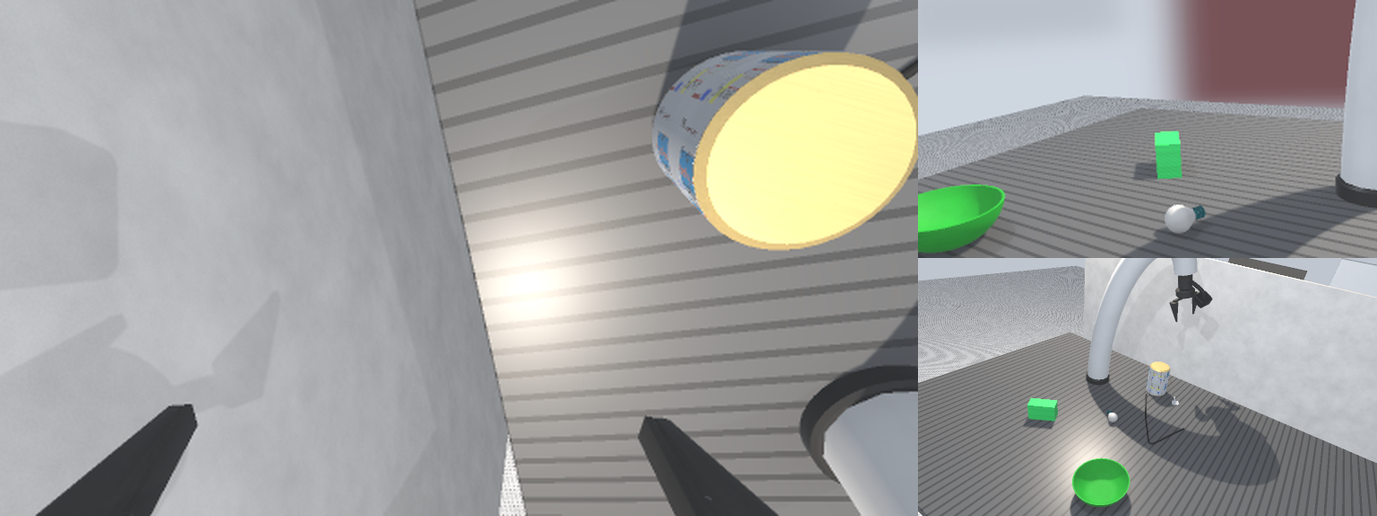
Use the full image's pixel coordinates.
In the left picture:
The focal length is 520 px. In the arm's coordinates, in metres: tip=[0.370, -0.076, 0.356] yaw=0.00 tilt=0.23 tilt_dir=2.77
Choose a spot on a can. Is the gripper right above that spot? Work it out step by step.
Can: at (788, 143)
Where the gripper would land: (510, 160)
Offset right in the image ~ 0.108 m
Offset up in the image ~ 0.031 m
Image right, in the arm's axes = (cos(yaw), sin(yaw)) = (cos(0.00), sin(0.00)) = (1.000, 0.000)
Image up, in the arm's axes = (-sin(yaw), cos(yaw)) = (0.000, 1.000)
Move = offset right * image right + offset up * image up = 0.108 * (1.000, 0.000) + 0.031 * (0.000, 1.000) = (0.108, 0.031) m
Goal = tip + move = (0.370, -0.076) + (0.108, 0.031) = (0.478, -0.045) m
Length of the move = sqrt(0.108**2 + 0.031**2) = 0.112 m
Lined up (within 0.02 m)? 0.112 >= 0.02, so no
